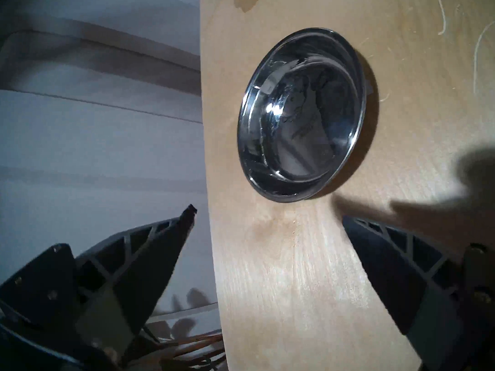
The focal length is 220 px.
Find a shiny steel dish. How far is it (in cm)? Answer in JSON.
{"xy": [304, 99], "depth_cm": 28.3}
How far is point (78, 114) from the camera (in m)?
1.182
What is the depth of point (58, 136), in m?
1.063
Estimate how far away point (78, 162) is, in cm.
109.1
